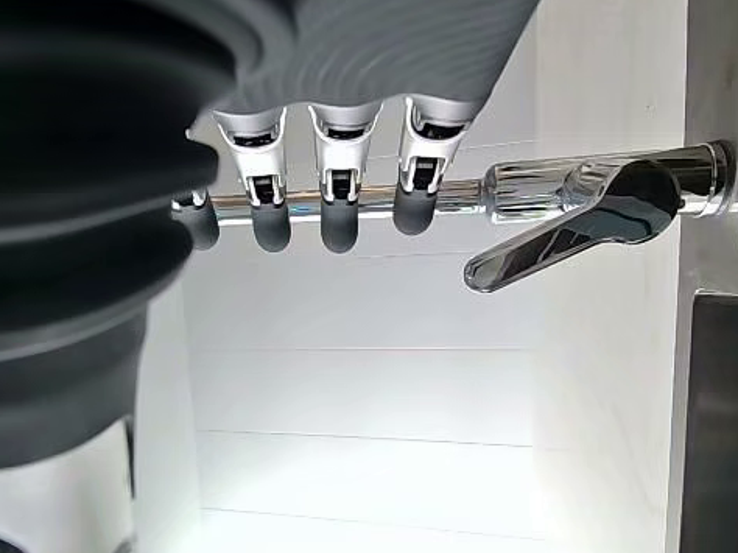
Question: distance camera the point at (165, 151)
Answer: 61 mm.

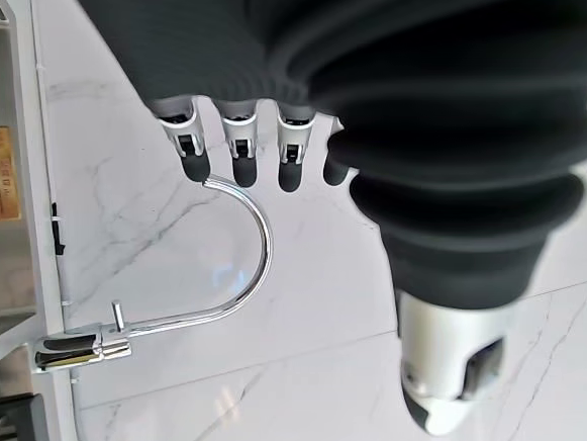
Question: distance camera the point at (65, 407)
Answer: 444 mm.

